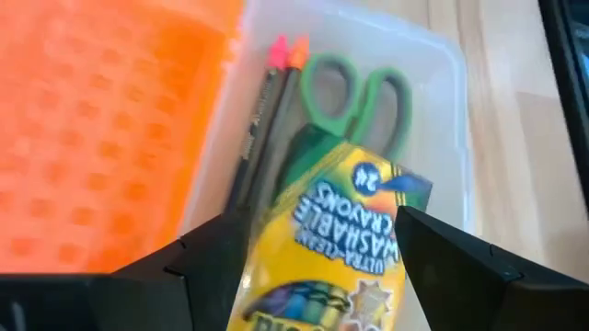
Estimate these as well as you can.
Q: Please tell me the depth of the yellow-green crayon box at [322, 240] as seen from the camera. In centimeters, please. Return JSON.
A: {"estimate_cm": 12.7}
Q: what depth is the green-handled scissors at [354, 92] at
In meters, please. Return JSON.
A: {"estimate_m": 0.187}
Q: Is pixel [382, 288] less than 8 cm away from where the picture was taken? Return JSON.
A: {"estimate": false}
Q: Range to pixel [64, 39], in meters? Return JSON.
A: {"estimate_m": 0.162}
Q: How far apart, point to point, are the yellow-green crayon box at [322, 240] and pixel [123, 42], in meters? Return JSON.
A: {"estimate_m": 0.158}
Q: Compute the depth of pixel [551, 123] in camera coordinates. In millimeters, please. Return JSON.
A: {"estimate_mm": 234}
